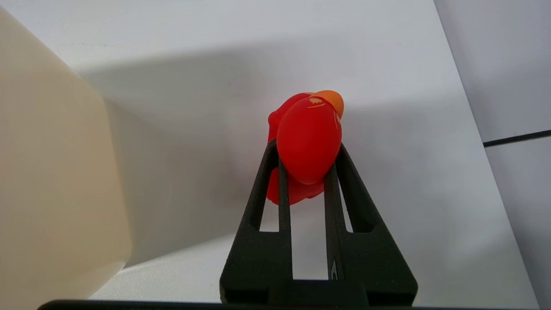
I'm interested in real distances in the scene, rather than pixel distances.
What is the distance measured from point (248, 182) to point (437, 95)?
0.538 ft

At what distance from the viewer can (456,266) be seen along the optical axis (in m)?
0.191

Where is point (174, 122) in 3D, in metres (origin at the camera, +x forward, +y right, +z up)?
(0.163, -0.060, 0.020)

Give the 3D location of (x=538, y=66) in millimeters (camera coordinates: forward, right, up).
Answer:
(175, 165, 57)

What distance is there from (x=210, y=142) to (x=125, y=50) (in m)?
0.075

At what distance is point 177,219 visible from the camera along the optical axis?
0.154m

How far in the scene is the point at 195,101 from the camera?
168mm

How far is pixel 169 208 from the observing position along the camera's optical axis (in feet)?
0.506

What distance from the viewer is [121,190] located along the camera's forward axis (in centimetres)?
14.8

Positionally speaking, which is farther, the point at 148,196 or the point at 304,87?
the point at 304,87

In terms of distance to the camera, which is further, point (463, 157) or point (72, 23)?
point (463, 157)

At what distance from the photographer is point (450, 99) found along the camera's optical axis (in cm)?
21.8

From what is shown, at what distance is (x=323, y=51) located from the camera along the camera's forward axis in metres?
0.198

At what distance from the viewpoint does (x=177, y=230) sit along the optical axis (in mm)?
154

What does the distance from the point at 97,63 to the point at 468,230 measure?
0.267 meters

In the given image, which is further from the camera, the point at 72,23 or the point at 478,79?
the point at 478,79

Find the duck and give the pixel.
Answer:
[307,144]

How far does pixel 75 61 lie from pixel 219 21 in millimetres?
88
